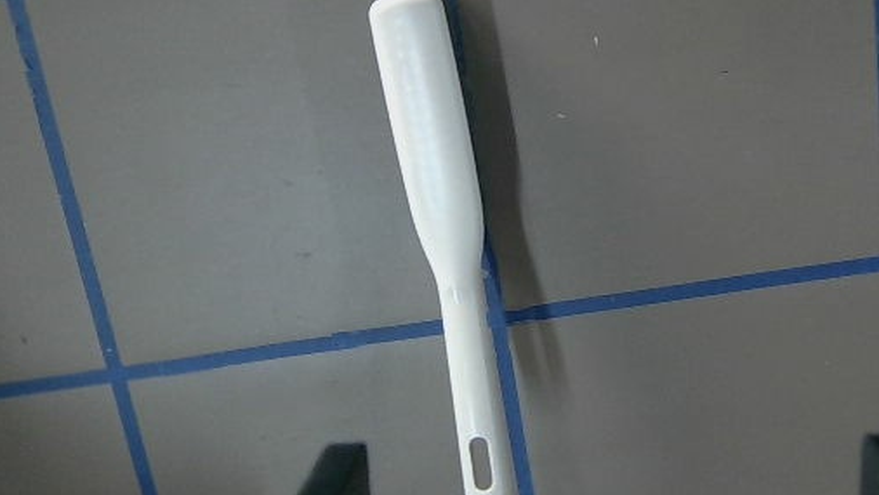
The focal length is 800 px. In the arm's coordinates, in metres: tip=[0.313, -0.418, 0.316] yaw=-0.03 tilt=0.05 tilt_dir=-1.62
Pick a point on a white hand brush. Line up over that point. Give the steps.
White hand brush: at (405, 18)
Where the gripper would land: (573, 183)
Gap right in the picture: about -0.084 m
Gap up in the picture: about 0.097 m
Picture right, in the arm's axes = (cos(yaw), sin(yaw)) = (cos(-0.03), sin(-0.03)) = (1.000, -0.030)
Picture up, in the arm's axes = (-sin(yaw), cos(yaw)) = (0.030, 1.000)
Move = gap right * picture right + gap up * picture up = -0.084 * (1.000, -0.030) + 0.097 * (0.030, 1.000) = (-0.081, 0.100) m
Goal = tip + move = (0.313, -0.418) + (-0.081, 0.100) = (0.232, -0.318) m
Length of the move = sqrt((-0.081)^2 + 0.100^2) = 0.129 m
Lined up before moving (within 0.02 m)? 0.129 >= 0.02, so no
